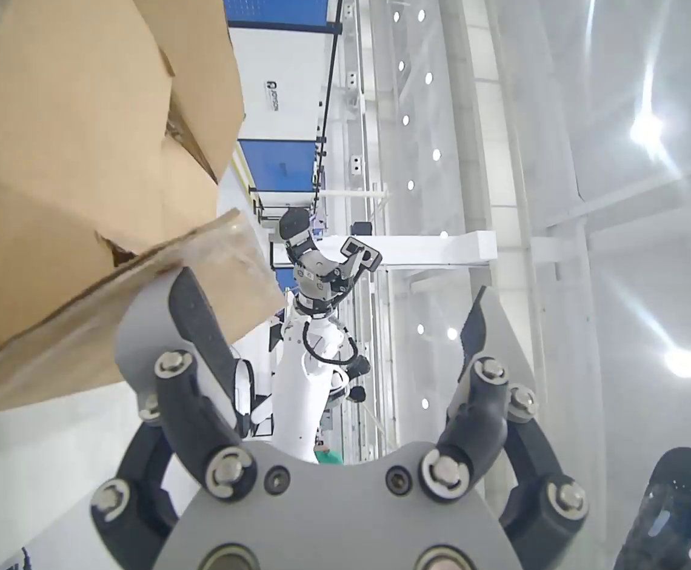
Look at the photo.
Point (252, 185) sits 4.7 m from the camera.
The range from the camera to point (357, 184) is 6.9 m.
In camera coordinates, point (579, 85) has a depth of 4.0 m.
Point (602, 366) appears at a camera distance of 3.7 m.
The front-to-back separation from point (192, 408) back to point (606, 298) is 3.7 m.
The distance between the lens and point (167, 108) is 0.2 m.
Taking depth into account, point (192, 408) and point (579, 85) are 6.0 m apart.
